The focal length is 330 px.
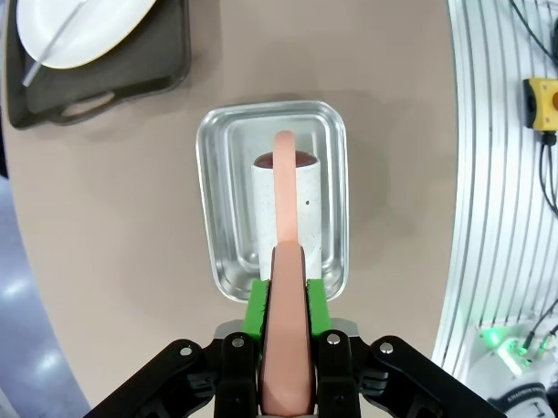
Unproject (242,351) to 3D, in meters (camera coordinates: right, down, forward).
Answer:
(-0.012, 0.045, 0.098)

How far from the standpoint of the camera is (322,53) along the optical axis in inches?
11.78

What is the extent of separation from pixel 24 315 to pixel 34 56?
2219 mm

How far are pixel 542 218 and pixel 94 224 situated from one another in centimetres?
69.4

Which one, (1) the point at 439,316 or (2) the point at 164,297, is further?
(2) the point at 164,297

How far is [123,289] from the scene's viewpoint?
0.404m

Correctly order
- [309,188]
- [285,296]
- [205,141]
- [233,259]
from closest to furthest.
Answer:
[285,296] < [309,188] < [205,141] < [233,259]

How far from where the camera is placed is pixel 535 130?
0.387 meters

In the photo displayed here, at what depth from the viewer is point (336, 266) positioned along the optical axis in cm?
31.1

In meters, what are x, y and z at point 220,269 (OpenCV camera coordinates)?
(-0.056, 0.058, 0.313)

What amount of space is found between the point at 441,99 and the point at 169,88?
27.1 cm

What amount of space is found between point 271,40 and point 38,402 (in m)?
3.339

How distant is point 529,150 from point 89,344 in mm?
777

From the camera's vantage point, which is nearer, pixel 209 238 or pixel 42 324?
pixel 209 238

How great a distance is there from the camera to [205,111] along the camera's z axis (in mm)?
330

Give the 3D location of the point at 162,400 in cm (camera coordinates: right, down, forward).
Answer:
(-3.5, 5.7, 8.3)

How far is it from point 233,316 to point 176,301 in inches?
2.95

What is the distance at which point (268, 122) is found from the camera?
12.49 inches

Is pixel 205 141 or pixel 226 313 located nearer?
pixel 205 141

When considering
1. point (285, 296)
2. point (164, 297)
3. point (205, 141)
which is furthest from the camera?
point (164, 297)

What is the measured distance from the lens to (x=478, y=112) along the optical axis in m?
0.421

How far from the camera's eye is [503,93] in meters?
0.407

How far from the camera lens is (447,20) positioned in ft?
0.886
